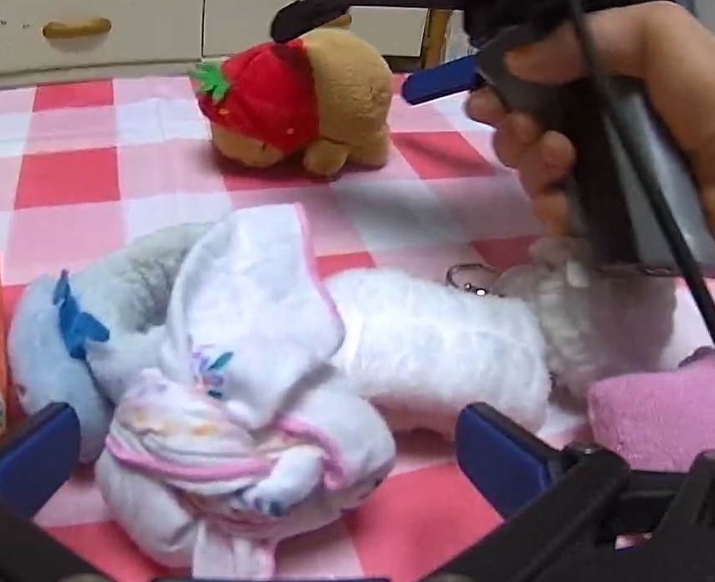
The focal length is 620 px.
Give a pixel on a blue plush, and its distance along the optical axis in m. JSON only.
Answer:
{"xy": [59, 348], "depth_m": 0.150}

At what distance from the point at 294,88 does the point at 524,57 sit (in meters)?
0.126

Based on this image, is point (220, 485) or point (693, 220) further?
point (693, 220)

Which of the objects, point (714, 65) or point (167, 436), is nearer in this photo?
point (167, 436)

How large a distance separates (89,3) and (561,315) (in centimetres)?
116.3

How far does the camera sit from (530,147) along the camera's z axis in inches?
8.23

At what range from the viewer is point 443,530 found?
0.597 ft

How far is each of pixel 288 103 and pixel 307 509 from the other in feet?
0.653

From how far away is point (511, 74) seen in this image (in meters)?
0.201

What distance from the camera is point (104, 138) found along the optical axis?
32.0 cm

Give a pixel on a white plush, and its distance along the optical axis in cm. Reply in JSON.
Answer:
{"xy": [440, 339], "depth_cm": 18.1}

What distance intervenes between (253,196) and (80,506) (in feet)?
0.588

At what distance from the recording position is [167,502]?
12.9 cm

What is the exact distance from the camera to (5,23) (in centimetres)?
99.0

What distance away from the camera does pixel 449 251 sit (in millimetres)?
291

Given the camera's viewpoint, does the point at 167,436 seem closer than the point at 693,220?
Yes

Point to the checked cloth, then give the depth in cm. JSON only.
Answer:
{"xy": [75, 173], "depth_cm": 29.1}

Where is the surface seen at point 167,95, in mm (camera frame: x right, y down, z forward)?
(-119, -125, 372)

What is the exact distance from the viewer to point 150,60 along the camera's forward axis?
3.826 feet

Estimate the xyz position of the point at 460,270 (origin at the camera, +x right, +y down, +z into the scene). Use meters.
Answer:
(0.047, -0.009, 0.282)
